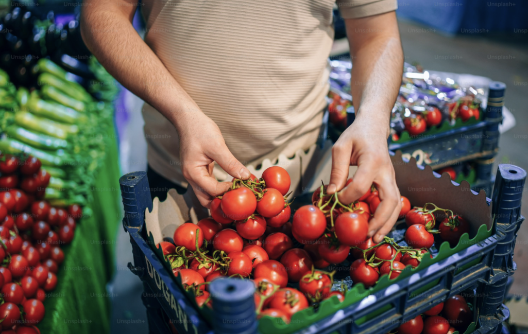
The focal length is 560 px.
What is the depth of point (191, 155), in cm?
79.1
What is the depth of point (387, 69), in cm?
91.8
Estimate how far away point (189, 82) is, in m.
0.922
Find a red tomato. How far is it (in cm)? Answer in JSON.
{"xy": [289, 300], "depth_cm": 67.0}
